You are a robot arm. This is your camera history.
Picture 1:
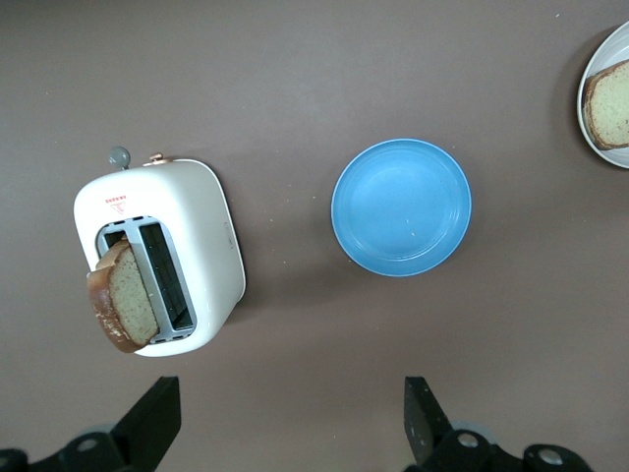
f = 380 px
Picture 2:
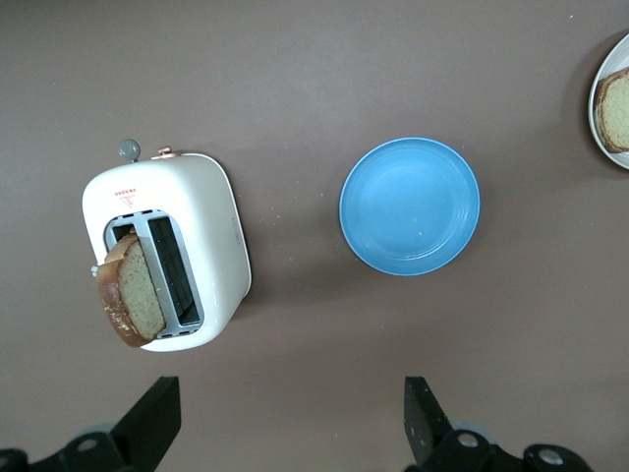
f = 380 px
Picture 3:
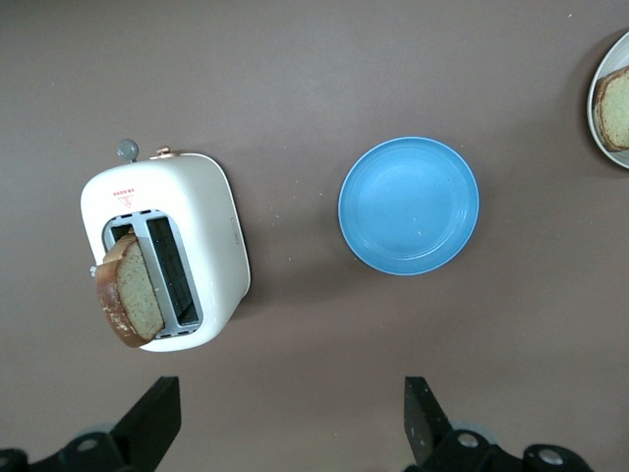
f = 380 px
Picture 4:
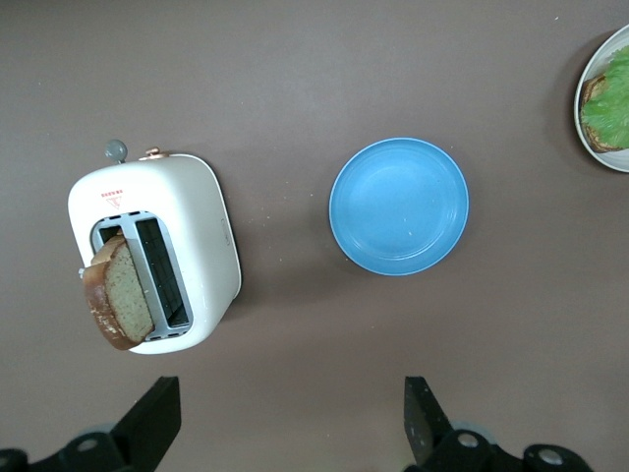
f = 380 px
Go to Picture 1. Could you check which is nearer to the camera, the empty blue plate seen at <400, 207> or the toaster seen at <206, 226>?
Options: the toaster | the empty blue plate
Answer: the toaster
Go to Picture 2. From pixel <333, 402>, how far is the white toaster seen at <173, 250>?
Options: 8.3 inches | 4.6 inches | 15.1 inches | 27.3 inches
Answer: 15.1 inches
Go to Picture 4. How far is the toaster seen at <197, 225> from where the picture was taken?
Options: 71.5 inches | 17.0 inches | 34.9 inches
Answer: 17.0 inches
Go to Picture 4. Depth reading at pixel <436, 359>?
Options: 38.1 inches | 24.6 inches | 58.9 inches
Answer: 24.6 inches
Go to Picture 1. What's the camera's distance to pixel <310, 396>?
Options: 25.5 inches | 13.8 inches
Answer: 25.5 inches
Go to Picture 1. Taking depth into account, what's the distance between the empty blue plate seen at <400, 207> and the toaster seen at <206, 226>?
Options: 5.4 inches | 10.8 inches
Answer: 10.8 inches
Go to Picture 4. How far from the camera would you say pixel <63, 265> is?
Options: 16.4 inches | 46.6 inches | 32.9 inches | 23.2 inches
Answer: 23.2 inches
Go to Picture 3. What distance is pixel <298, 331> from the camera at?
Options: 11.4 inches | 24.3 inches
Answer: 24.3 inches
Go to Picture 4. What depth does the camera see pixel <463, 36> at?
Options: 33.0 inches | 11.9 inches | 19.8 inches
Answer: 19.8 inches
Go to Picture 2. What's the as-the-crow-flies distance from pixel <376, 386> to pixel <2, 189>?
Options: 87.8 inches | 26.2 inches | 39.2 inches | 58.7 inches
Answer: 26.2 inches
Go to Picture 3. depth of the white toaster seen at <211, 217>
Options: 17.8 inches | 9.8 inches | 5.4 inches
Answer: 17.8 inches
